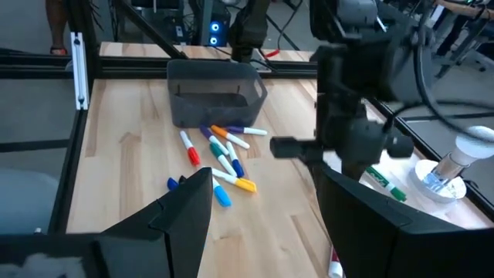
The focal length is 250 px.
approach-axis distance from the gripper tips to the red marker at (194, 158) = 31 cm
the red marker at (194, 158) offset from gripper (L/R) = left by 10 cm
